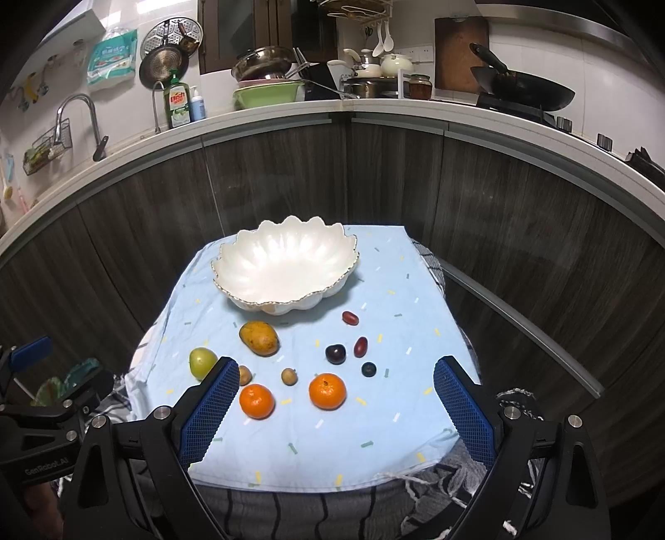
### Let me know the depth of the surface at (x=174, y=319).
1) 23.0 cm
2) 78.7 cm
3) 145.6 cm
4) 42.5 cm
4)

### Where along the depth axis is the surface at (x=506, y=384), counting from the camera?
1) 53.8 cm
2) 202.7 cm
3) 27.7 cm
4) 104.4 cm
1)

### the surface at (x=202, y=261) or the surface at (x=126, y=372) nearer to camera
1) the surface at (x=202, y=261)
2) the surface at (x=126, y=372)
1)

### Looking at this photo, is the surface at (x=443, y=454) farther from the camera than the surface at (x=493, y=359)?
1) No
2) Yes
1)

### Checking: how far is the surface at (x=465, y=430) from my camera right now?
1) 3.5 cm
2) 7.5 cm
2)

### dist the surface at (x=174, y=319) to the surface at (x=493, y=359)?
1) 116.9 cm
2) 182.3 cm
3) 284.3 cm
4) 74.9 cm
4)

